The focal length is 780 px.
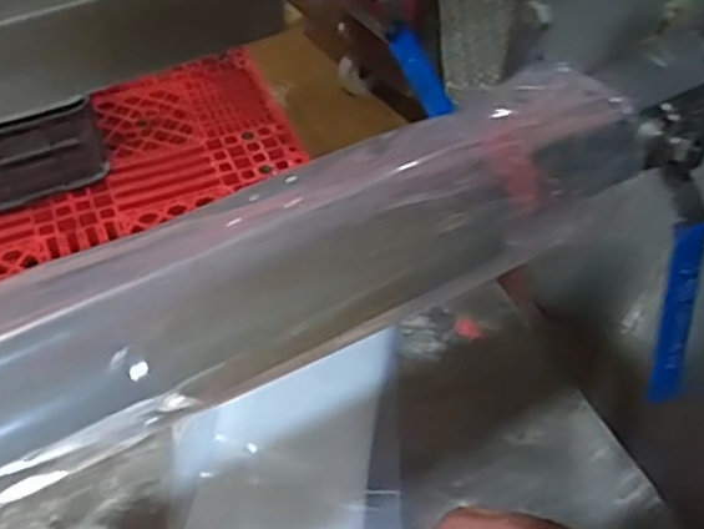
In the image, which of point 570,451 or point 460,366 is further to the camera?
point 460,366

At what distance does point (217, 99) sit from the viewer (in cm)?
208.9

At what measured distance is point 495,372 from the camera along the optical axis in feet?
3.415

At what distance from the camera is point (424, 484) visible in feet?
2.938

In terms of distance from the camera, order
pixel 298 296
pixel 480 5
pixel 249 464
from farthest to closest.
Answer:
pixel 480 5 > pixel 249 464 > pixel 298 296

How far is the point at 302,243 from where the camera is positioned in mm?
392

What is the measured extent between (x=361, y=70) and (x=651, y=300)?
1.522m

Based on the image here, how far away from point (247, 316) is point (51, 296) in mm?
95

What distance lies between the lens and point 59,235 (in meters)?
1.818

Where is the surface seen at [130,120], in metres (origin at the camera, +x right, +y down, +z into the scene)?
(-0.577, -0.375, 2.048)

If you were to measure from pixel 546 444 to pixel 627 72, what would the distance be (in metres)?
0.518

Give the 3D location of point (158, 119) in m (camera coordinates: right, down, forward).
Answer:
(-0.506, -0.381, 2.061)

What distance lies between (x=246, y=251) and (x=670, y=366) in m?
0.323

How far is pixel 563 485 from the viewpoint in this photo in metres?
0.881

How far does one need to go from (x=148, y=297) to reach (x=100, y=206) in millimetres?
1574

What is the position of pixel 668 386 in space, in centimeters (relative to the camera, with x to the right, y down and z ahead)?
(22.6, 8.7, 54.8)

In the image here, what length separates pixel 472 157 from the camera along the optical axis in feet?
1.395

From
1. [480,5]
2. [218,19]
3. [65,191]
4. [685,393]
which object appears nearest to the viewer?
[685,393]

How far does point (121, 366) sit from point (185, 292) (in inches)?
1.74

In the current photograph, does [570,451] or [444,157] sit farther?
[570,451]

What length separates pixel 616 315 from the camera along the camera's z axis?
1.022 m

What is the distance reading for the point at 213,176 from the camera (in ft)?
6.381

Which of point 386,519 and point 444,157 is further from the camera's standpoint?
point 386,519
